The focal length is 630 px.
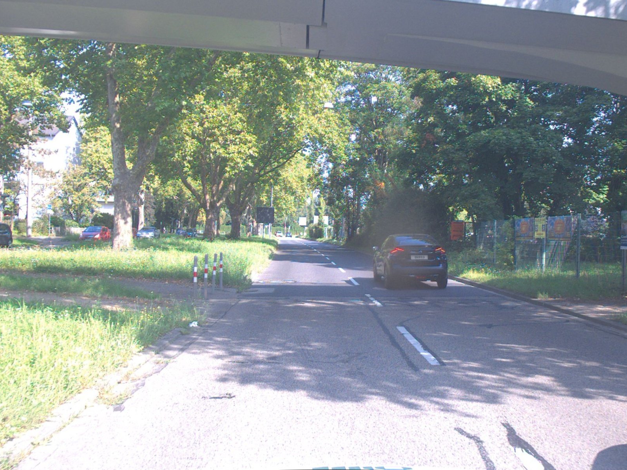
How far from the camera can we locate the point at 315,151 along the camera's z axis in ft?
187

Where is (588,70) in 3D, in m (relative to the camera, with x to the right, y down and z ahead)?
(5.25, -2.99, 11.94)

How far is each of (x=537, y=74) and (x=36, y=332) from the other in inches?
408

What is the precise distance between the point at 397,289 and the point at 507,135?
445 inches

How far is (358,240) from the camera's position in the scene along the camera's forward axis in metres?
59.7

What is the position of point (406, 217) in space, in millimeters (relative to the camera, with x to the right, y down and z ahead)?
(5106, -879, 34412)

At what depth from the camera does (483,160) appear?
29590mm

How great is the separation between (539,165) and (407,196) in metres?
10.2

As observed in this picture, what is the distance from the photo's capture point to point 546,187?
2658cm

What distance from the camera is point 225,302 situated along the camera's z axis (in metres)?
13.9

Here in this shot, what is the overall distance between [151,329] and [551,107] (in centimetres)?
2207

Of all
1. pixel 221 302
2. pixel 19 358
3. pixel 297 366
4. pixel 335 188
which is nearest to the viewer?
pixel 19 358

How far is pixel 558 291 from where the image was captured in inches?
574

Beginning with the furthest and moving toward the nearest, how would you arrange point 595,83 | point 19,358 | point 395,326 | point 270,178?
point 270,178 → point 595,83 → point 395,326 → point 19,358

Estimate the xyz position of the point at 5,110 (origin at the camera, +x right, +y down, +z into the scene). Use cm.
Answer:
(-1864, -718, 3872)

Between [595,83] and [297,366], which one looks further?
[595,83]

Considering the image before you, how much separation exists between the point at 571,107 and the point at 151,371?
2700 centimetres

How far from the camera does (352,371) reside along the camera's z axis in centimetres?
703

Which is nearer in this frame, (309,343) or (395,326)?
(309,343)

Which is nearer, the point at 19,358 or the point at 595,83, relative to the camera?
the point at 19,358

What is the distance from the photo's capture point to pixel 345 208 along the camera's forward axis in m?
68.4

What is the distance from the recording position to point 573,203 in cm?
2619

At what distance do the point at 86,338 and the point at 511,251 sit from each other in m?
17.8
